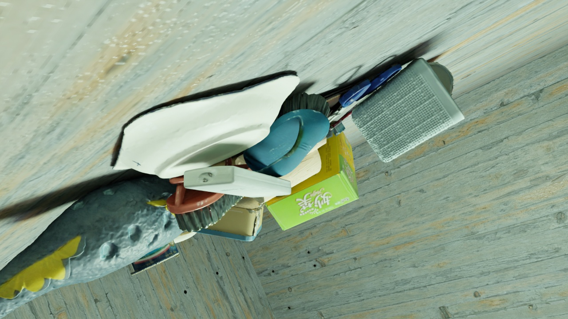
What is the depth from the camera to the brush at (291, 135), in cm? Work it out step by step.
Opposite edges: (323, 97), (261, 173)
Real size across the view ≈ 11.1 cm
Size in the image = sqrt((323 - 261)^2 + (173 - 97)^2) = 98 px
Focal length ≈ 410 px
Distance = focal length * real size / size in the image = 410 * 11.1 / 98 = 46.4 cm
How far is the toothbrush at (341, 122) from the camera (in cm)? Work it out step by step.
Opposite edges: (369, 94), (328, 137)
Real size across the view ≈ 8.9 cm
Size in the image = sqrt((369 - 328)^2 + (137 - 94)^2) = 59 px
Distance = focal length * real size / size in the image = 410 * 8.9 / 59 = 61.8 cm
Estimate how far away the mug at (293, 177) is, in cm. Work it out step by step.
Opposite edges: (234, 161), (326, 141)
Real size across the view ≈ 13.8 cm
Size in the image = sqrt((326 - 234)^2 + (161 - 141)^2) = 94 px
Distance = focal length * real size / size in the image = 410 * 13.8 / 94 = 60.2 cm
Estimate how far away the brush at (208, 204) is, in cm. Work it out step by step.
Opposite edges: (166, 199), (240, 199)
Real size across the view ≈ 8.7 cm
Size in the image = 240 - 166 = 74 px
Distance = focal length * real size / size in the image = 410 * 8.7 / 74 = 48.2 cm
